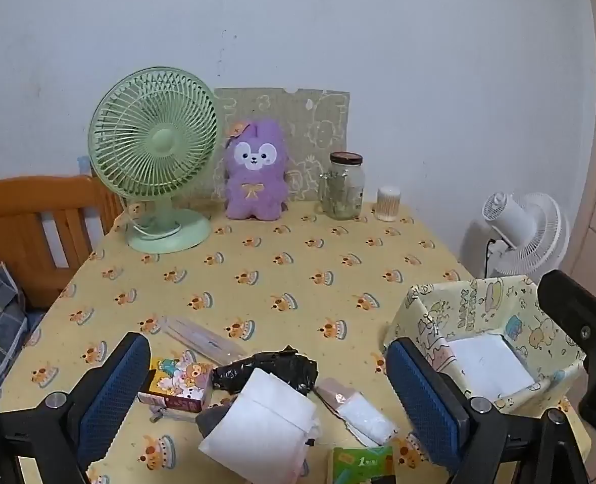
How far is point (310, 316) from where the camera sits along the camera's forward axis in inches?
15.91

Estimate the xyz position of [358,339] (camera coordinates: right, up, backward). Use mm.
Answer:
(77, -120, -369)

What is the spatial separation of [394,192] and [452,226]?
34.0cm

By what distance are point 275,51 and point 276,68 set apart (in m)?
0.040

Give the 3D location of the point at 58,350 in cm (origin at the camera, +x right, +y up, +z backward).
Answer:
(-31.4, -14.4, -30.3)

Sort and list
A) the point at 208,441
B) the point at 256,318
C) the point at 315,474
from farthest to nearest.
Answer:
1. the point at 256,318
2. the point at 315,474
3. the point at 208,441

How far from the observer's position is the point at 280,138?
654 millimetres

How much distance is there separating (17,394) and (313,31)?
847mm

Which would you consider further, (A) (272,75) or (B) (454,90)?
(B) (454,90)

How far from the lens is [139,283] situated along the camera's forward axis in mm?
446

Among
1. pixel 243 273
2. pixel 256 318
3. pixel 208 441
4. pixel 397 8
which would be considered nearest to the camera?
pixel 208 441

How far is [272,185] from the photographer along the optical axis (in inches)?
25.47

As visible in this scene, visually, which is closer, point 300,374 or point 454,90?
point 300,374

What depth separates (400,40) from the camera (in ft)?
2.014

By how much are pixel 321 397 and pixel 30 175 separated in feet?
2.987

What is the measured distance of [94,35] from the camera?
497mm

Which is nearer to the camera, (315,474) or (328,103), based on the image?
(315,474)

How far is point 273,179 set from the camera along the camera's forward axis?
646 mm

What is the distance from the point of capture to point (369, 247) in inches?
22.48

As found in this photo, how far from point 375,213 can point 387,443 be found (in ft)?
1.762

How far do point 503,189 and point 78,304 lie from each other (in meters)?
1.137

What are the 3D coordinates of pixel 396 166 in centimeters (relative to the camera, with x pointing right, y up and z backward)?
(25.9, 19.7, -77.1)

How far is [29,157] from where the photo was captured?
0.596 m
